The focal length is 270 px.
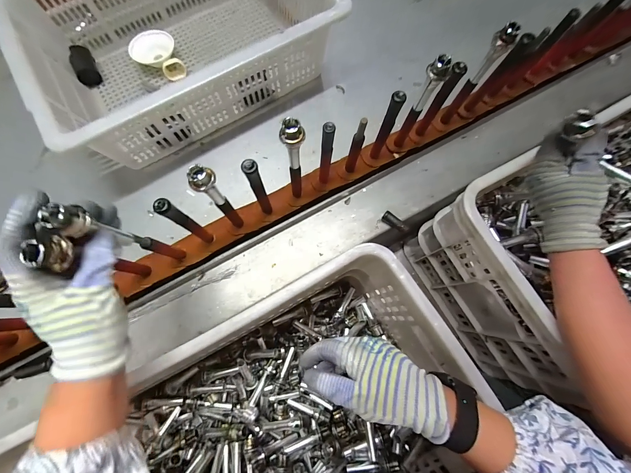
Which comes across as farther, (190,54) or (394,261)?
(190,54)

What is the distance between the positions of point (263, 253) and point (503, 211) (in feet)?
1.370

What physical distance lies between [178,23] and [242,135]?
1.162 ft

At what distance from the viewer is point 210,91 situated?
44.9 cm

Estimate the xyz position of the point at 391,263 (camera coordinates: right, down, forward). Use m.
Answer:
(0.097, 0.035, 0.348)

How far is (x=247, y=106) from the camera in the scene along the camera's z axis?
531mm

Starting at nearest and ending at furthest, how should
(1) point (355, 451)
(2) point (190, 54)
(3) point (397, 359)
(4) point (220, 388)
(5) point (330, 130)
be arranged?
(3) point (397, 359) < (5) point (330, 130) < (1) point (355, 451) < (4) point (220, 388) < (2) point (190, 54)

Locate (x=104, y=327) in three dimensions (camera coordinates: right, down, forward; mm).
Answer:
(-175, 75, 228)

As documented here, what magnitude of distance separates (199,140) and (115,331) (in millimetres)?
399

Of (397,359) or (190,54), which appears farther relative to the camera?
(190,54)

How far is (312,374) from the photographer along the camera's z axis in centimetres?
28.3

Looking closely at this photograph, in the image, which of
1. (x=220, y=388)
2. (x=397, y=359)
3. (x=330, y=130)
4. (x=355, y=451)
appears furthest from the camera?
(x=220, y=388)

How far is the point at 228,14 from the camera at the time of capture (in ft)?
2.098

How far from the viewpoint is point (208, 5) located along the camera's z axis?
640 mm

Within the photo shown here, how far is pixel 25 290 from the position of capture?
205 mm

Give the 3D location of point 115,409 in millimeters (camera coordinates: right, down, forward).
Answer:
(-178, 153, 243)

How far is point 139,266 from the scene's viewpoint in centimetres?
41.6

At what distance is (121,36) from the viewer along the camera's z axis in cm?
60.0

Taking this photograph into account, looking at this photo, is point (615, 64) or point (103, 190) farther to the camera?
point (615, 64)

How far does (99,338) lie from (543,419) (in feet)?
1.350

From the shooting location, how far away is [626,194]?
0.441 metres

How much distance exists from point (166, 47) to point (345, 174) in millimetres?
468

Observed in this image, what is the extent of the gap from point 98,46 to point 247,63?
41.7 cm
